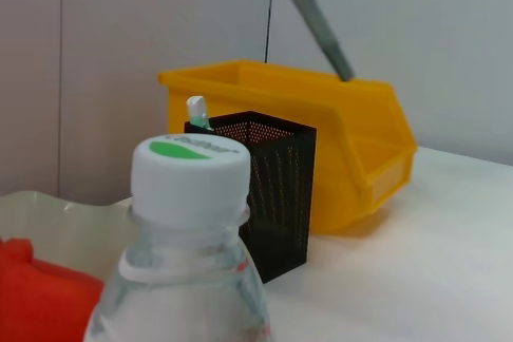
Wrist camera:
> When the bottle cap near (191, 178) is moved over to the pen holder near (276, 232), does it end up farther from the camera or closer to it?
farther
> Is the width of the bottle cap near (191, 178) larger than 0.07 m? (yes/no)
No.
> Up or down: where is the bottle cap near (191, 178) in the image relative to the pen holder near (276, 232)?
up
